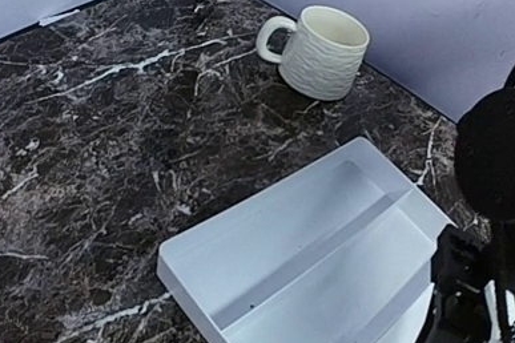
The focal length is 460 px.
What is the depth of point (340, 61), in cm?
53.0
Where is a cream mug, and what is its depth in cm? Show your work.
Pixel: (321, 59)
Edge pixels: (262, 27), (358, 67)
Apparent span = √((358 - 262)² + (67 - 27)²) = 104 px
Actual span ≈ 12.7 cm
Depth = focal length · actual span / apparent span = 460 · 12.7 / 104 = 56.2 cm
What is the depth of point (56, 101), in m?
0.461
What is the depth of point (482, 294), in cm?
22.6
